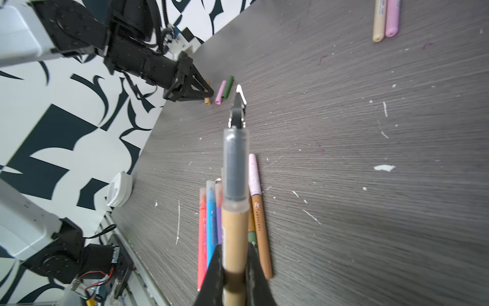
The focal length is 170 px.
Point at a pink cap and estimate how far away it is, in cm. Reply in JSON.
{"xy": [223, 84], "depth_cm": 39.7}
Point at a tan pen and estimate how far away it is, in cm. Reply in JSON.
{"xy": [381, 10], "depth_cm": 19.6}
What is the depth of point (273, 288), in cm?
16.3
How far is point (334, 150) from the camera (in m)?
0.179
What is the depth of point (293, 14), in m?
0.342
